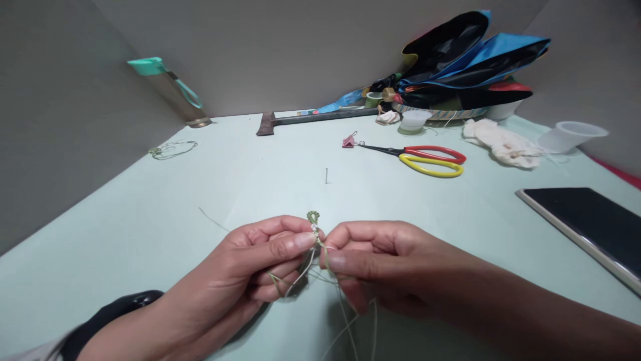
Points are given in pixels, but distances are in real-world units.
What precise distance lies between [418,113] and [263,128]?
323 mm

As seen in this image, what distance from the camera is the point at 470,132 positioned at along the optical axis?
0.285 m

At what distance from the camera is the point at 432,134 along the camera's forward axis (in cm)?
31.3

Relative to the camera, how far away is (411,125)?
0.985ft

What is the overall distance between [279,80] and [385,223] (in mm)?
798

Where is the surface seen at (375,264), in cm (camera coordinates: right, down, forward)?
(3.9, 6.9, 9.8)

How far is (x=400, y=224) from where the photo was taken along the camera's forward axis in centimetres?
12.1

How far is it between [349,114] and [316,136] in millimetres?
132

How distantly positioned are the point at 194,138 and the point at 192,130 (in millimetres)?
69

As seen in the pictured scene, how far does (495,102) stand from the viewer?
28.8cm

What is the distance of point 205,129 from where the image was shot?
42.4 cm

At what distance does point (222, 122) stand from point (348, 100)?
1.179 ft

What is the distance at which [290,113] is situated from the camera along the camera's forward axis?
0.450 metres

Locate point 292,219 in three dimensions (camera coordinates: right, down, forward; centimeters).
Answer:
(-1.8, 4.7, 14.0)

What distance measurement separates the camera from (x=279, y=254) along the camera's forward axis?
0.111m

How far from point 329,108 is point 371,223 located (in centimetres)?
42.3

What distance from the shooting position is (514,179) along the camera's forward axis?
0.218 m

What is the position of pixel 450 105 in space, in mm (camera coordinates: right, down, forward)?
(271, -194, 310)
